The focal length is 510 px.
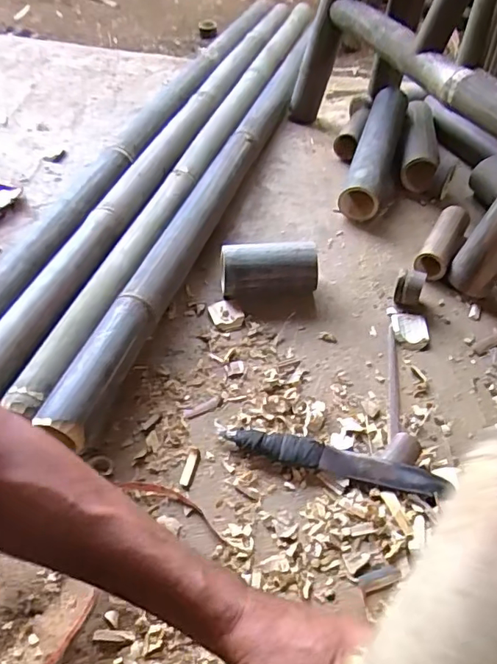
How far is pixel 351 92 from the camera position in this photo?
124.2 centimetres

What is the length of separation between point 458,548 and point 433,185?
87.9 cm

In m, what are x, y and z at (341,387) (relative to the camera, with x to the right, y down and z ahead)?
(0.126, 0.075, 0.691)

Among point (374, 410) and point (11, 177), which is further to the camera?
point (11, 177)

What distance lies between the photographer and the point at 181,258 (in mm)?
729

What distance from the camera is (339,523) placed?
0.574 meters

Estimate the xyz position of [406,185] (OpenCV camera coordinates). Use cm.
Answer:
(30.0, -27.8, 97.3)

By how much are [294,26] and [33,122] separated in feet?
2.419

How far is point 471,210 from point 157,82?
0.783 m

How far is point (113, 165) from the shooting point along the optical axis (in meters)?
0.908

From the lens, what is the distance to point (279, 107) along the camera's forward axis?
1096mm

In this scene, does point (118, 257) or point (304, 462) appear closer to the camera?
point (304, 462)

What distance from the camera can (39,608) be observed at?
1.630 ft

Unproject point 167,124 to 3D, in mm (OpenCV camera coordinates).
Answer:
(-159, -407, 1003)

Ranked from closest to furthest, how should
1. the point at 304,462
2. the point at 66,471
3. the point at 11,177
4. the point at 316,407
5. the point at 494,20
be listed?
the point at 66,471 → the point at 304,462 → the point at 316,407 → the point at 11,177 → the point at 494,20

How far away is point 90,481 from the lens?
33.5cm

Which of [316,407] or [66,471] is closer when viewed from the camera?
[66,471]

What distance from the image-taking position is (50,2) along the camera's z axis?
1.928 metres

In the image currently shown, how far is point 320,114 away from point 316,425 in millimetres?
820

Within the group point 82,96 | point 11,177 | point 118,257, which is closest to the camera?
point 118,257

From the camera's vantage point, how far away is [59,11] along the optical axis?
73.60 inches

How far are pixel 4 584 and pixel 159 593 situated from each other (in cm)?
27.5

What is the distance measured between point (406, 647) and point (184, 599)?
6.55 inches
